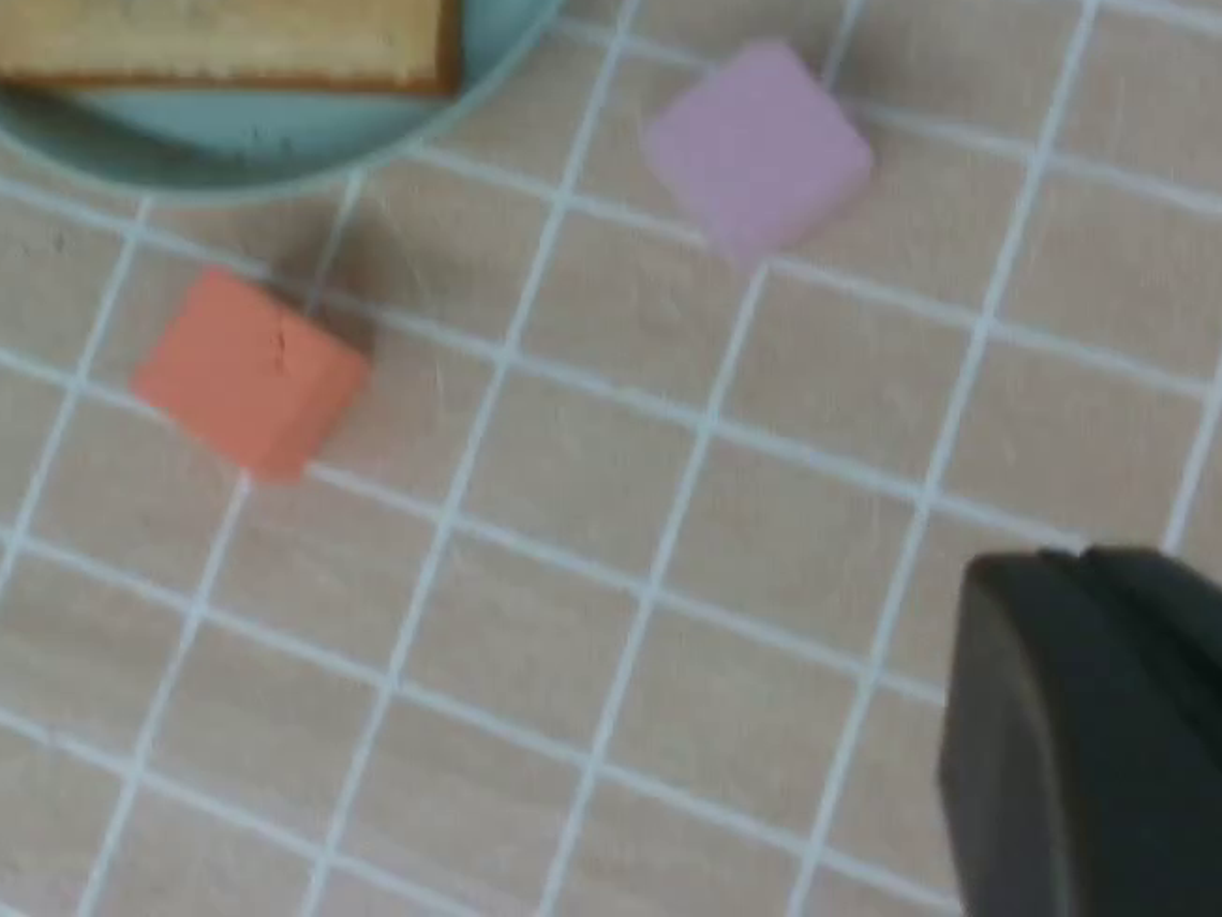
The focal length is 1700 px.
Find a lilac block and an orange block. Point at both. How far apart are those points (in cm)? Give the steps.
Lilac block: at (756, 150), depth ≈ 35.3 cm
Orange block: at (248, 375), depth ≈ 36.8 cm
Offset in the image plane ≈ 11.7 cm
Depth offset = 36.8 − 35.3 = 1.5 cm
Straight-line distance = √(offset in the image plane² + depth offset²) = √(11.7² + 1.5²) = 11.8 cm
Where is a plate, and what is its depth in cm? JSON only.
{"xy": [214, 145], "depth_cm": 41.2}
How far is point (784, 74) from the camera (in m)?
0.355
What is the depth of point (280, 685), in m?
0.388
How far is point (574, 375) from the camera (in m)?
0.387
